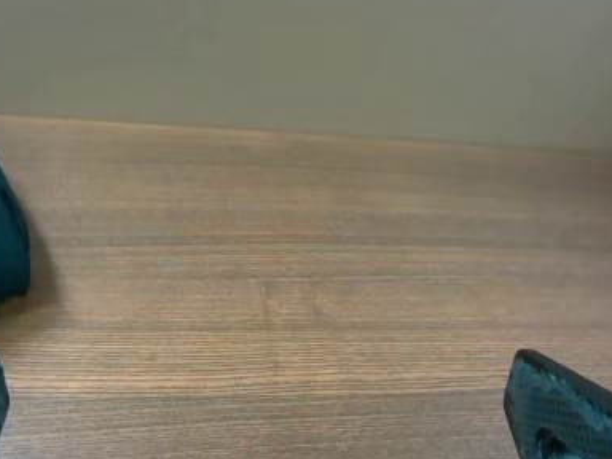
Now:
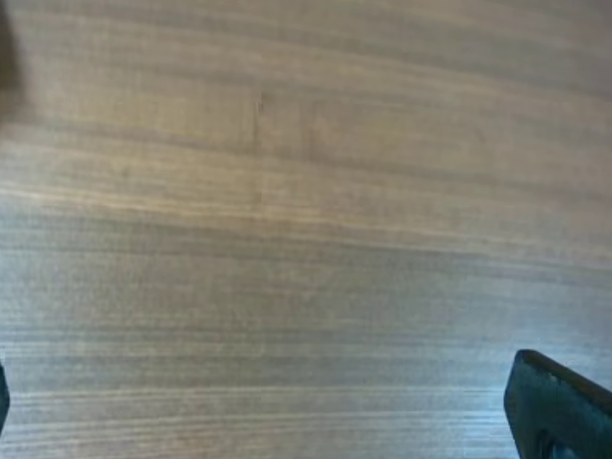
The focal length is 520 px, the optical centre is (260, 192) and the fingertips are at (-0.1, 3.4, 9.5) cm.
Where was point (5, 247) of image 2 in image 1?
[43, 432]
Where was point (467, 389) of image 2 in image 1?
out of view
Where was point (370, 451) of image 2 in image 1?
out of view
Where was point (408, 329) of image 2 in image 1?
out of view
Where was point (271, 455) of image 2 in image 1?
out of view
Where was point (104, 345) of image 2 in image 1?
out of view
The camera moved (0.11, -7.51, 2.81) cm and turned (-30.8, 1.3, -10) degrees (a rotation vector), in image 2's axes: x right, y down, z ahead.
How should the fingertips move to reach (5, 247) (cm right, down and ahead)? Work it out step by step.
Same point in image 1: (43, 432)
Lens distortion: small
Without the rotation = (43, 432) rotated by (30.8, -1.3, 10) degrees = (33, 100)
Parallax in y = 100 − 247 = -147 px
Pixels from centre = 100 − 192 = -92 px
Depth = (focal length × move down − pixels from centre × move ahead) / parallax = (520 × (-7.51) − (-92) × 2.81) / (-147) = (-3905.2 − (-258.52)) / (-147) = -3646.68 / (-147) = 24.8 cm
Right of the camera = (x − centre x) × depth / focal length = (5 − 260) × 24.8 / 520 = -12.2 cm
Down from the camera = (y − centre y) × depth / focal length = (247 − 192) × 24.8 / 520 = 2.6 cm
From the fingertips = (right, down, depth) − fingertips = (-12.2, 2.6, 24.8) − (-0.1, 3.4, 9.5) = (-12.1, -0.8, 15.3) cm
Would the fingertips close on that exact spot? no
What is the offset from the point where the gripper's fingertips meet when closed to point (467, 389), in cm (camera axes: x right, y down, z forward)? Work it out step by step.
Same point in image 1: out of view, so can't triangulate
Depth ≈ 28.1 cm
Right of the camera = (x − centre x) × depth / focal length = (467 − 260) × 28.1 / 520 = 11.2 cm
Down from the camera = (y − centre y) × depth / focal length = (389 − 192) × 28.1 / 520 = 10.6 cm
From the fingertips = (right, down, depth) − fingertips = (11.2, 10.6, 28.1) − (-0.1, 3.4, 9.5) = (11.3, 7.2, 18.6) cm
Would the fingertips close on that exact spot? no
